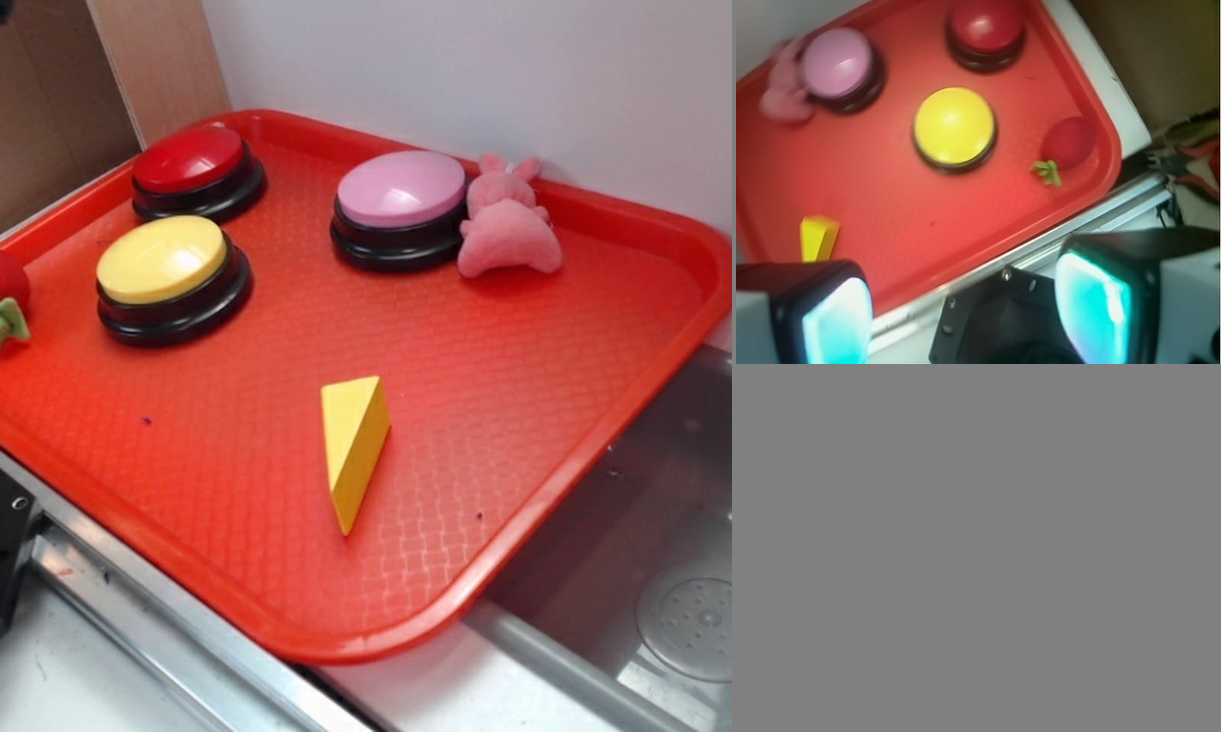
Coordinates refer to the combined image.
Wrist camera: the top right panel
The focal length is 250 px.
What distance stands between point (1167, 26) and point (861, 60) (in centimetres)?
28.8

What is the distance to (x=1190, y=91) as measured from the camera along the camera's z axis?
0.697 feet

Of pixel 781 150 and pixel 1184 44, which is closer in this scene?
pixel 1184 44

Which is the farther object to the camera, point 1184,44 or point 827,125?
point 827,125

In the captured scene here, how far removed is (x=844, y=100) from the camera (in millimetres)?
253

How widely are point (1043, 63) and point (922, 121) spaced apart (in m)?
0.149

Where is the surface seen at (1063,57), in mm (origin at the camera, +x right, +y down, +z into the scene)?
(101, -133, 252)

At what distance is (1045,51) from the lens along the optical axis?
0.877ft

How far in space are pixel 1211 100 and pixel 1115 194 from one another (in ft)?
0.397

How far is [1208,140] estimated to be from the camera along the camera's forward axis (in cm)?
23.7

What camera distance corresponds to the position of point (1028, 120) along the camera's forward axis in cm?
26.5

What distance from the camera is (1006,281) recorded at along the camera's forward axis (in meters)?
0.243

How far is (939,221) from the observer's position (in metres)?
0.261

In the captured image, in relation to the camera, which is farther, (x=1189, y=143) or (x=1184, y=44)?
(x=1189, y=143)

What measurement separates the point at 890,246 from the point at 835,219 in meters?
0.066

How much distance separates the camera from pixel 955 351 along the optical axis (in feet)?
0.771

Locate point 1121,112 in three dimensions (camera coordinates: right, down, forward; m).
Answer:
(0.172, -0.081, 0.267)
